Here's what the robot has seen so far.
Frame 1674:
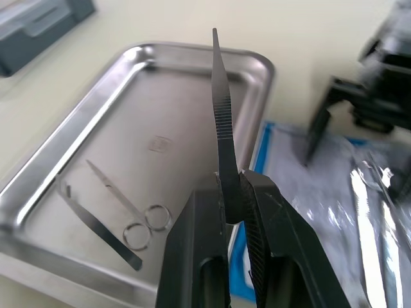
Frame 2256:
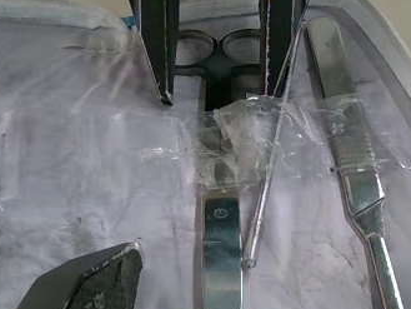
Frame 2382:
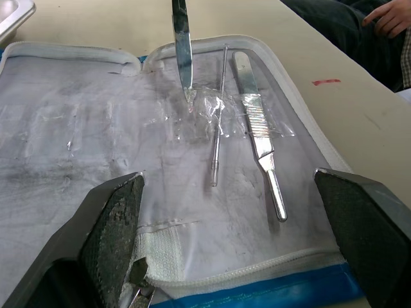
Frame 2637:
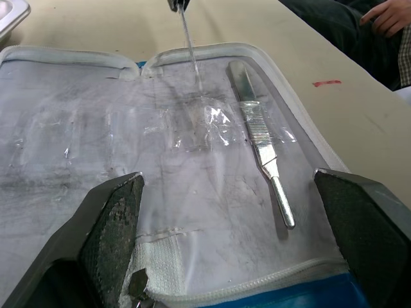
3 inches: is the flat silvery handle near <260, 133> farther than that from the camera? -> yes
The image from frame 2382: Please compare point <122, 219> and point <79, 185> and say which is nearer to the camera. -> point <122, 219>
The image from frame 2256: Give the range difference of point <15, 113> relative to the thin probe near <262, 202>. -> ~0.9 inches
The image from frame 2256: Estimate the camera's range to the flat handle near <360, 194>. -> ~4.4 inches
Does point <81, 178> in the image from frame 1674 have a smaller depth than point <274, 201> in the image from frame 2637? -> no
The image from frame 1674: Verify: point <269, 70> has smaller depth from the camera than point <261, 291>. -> no
